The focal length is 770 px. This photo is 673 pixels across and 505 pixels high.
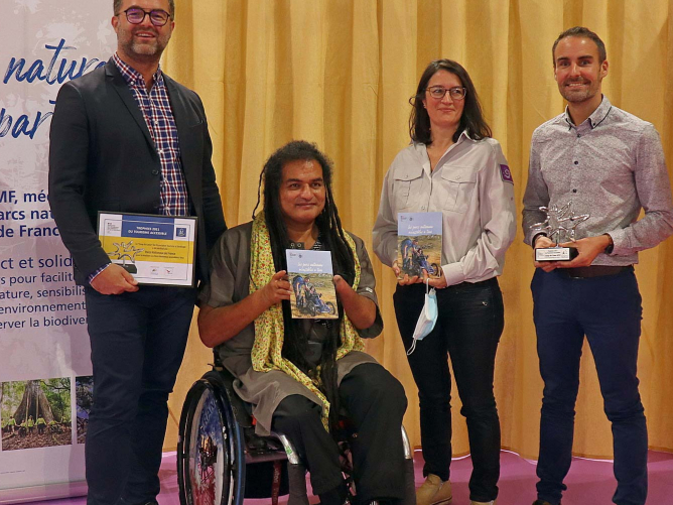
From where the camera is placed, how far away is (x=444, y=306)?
281cm

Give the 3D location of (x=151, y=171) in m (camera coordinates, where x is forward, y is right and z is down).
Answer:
(2.53, -0.61, -0.26)

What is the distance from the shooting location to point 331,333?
8.68 feet

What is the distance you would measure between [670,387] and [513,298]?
869 mm

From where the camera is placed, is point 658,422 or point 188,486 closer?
point 188,486

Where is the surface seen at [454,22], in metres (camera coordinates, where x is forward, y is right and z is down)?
(3.71, 0.56, -1.09)

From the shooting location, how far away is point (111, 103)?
2.49 metres

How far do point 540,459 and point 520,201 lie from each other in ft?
4.28

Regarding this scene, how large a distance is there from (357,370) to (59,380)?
1332 mm

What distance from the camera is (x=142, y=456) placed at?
275 cm

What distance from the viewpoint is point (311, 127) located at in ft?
12.0

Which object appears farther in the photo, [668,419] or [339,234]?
[668,419]

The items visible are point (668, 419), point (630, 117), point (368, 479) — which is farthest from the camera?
point (668, 419)

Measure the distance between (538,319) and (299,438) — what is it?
1.02 metres

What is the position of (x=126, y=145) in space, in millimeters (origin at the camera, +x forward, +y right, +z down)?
(2481, -679, -345)

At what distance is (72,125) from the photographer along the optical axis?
95.3 inches

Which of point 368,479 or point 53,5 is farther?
point 53,5

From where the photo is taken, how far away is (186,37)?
3.59 m

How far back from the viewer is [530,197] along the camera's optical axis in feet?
9.58

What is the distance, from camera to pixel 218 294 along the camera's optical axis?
8.61 feet

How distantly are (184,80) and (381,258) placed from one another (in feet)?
4.44

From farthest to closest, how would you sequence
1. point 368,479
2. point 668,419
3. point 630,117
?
1. point 668,419
2. point 630,117
3. point 368,479

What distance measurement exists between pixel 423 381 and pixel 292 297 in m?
0.74
